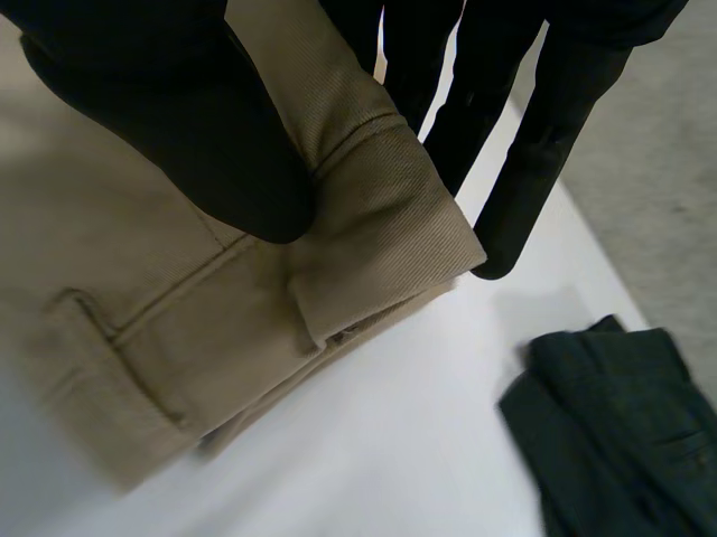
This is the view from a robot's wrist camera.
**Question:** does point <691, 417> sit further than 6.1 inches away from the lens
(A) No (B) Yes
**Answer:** (B)

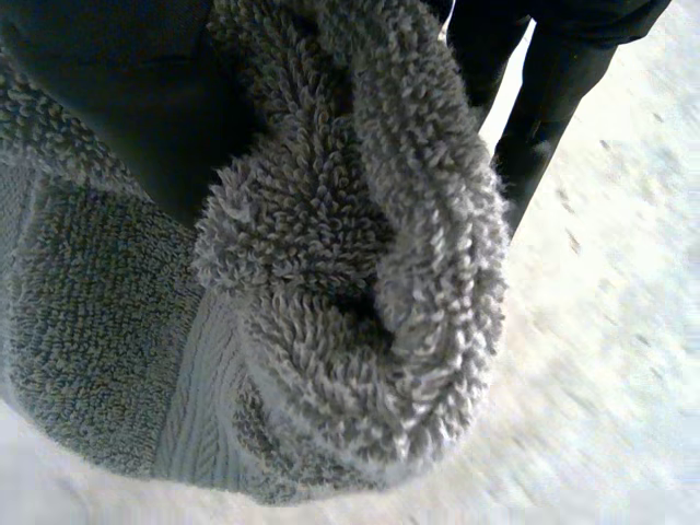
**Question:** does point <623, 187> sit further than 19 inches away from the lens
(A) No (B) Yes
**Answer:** (B)

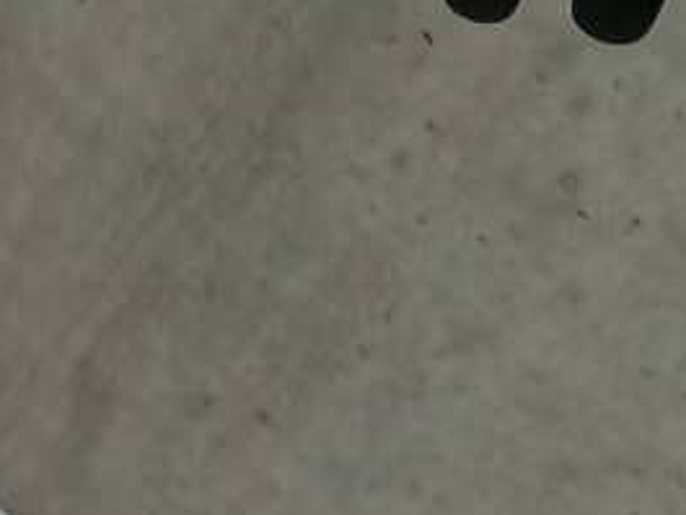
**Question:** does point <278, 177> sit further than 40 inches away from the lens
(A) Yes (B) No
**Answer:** (B)

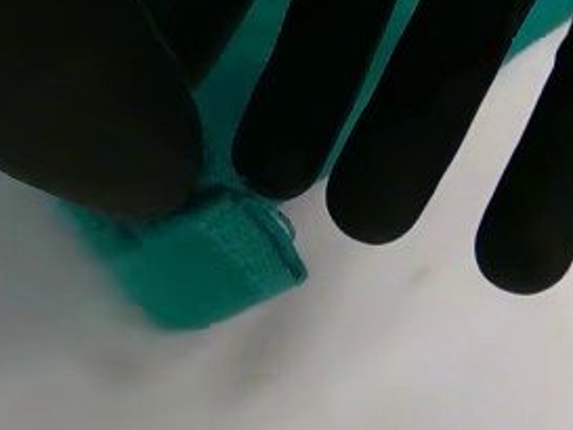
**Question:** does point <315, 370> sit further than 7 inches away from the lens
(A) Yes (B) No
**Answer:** (A)

